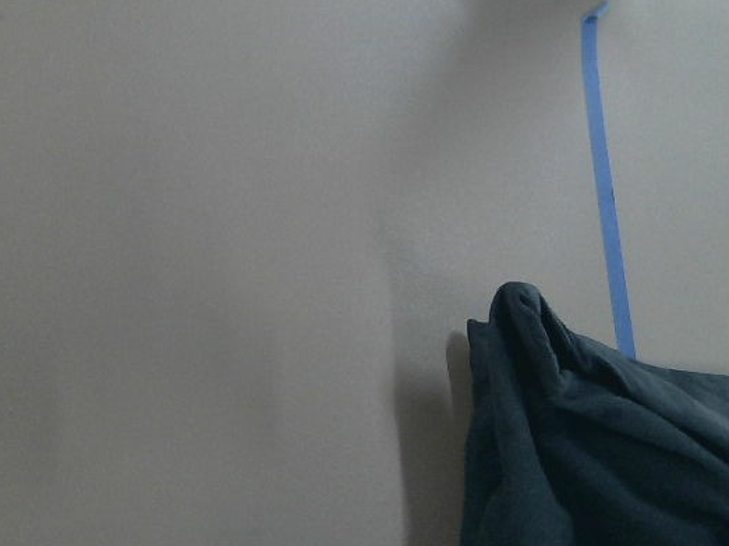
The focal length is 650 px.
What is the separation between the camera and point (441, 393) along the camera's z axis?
0.270 metres

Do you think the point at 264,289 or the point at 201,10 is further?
the point at 201,10

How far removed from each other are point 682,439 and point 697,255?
0.456 feet

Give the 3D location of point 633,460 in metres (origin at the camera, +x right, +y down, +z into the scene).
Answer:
(0.100, 0.069, 0.236)

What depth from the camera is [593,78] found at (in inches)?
13.69

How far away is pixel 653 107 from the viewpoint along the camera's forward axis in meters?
0.356

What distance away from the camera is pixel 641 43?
0.367 metres

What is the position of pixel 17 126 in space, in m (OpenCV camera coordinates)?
(-0.131, -0.055, 0.249)

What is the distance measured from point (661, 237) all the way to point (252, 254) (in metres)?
0.210

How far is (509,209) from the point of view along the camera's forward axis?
1.008 feet

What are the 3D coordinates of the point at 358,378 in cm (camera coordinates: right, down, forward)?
(-0.2, 4.3, 26.0)

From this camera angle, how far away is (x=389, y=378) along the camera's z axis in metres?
0.264

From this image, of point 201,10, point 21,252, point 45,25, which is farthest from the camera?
point 201,10

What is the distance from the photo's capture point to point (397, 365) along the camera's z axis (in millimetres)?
267

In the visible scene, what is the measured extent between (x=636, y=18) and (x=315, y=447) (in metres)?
0.301

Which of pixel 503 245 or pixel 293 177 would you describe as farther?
pixel 503 245

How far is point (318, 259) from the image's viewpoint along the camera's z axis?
27.0cm

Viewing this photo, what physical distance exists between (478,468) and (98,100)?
0.210m

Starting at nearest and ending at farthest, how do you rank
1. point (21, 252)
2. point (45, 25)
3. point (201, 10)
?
1. point (21, 252)
2. point (45, 25)
3. point (201, 10)

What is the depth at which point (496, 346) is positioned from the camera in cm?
25.4

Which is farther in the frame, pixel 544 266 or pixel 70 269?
pixel 544 266

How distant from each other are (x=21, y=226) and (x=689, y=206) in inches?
12.47

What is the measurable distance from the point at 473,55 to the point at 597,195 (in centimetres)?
9.4
